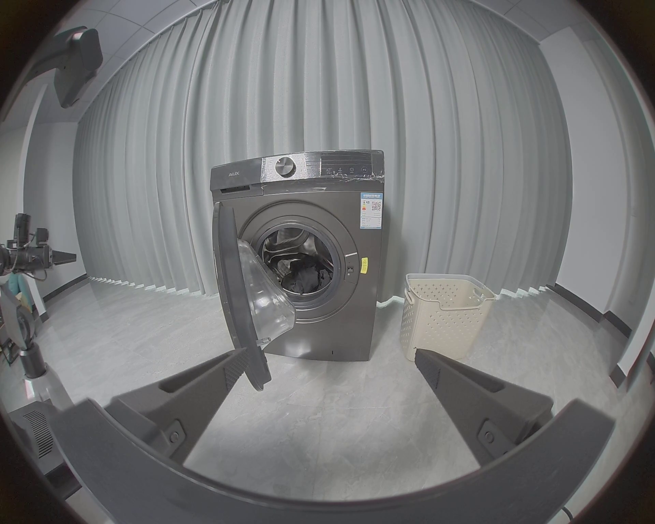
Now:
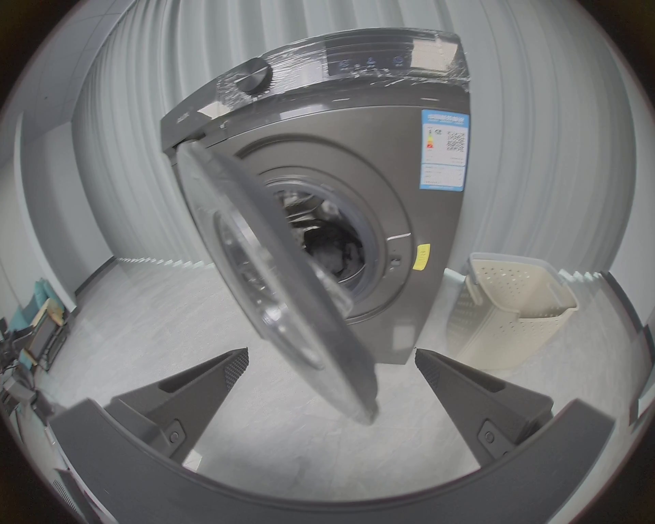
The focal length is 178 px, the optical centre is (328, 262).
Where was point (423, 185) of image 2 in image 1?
[361, 227]
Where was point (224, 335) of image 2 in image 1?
[211, 348]
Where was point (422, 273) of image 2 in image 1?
[366, 276]
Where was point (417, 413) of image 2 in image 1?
[383, 396]
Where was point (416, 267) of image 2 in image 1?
[361, 272]
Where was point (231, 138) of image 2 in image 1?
[265, 195]
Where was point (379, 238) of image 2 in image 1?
[341, 256]
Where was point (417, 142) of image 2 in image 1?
[358, 207]
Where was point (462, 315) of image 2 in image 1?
[406, 318]
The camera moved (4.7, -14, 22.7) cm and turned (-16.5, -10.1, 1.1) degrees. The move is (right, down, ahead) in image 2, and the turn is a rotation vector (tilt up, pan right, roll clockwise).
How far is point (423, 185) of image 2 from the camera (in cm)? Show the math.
Same point in image 1: (361, 227)
Lens distortion: too large to triangulate
Depth ≈ 22.4 cm
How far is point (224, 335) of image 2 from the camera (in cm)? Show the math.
Same point in image 1: (211, 348)
Lens distortion: too large to triangulate
Depth ≈ 74.9 cm
